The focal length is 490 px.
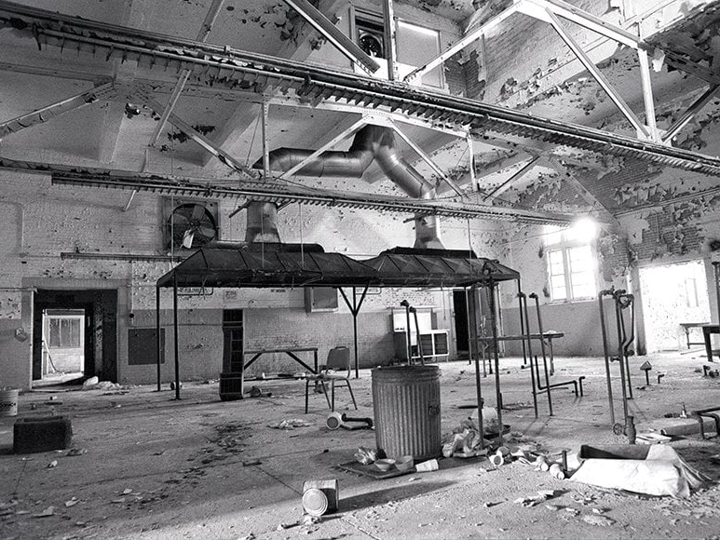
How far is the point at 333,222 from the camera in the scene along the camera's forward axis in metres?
13.8

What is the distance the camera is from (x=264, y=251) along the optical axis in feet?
30.1

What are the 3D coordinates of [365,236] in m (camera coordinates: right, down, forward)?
(0.16, -0.98, 14.25)

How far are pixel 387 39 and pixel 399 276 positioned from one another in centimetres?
578

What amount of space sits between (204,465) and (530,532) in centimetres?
275

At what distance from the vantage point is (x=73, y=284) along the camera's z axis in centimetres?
1113

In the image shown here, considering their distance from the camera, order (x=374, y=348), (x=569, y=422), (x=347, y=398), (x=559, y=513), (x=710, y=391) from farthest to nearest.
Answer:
(x=374, y=348)
(x=347, y=398)
(x=710, y=391)
(x=569, y=422)
(x=559, y=513)

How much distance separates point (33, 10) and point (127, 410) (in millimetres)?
5996

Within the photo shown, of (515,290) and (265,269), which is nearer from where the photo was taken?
(265,269)

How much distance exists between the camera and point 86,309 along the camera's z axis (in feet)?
47.0

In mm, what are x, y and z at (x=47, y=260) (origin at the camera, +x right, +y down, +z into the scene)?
(-6805, -214, 10917)

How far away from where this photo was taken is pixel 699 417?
399 cm

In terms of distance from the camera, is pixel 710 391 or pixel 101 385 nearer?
pixel 710 391

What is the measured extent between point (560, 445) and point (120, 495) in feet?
10.9

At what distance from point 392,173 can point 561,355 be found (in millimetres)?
7649

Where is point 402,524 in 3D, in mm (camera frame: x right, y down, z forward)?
(225, 1334, 2588)

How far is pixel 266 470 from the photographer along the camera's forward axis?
12.6ft

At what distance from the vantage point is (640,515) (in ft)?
8.29

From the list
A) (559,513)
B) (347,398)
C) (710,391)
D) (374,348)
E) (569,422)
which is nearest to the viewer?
(559,513)

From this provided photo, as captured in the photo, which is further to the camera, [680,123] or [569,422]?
[680,123]

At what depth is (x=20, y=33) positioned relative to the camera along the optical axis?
333 cm

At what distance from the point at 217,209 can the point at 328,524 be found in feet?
35.4

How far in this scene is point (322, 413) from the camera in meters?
6.39
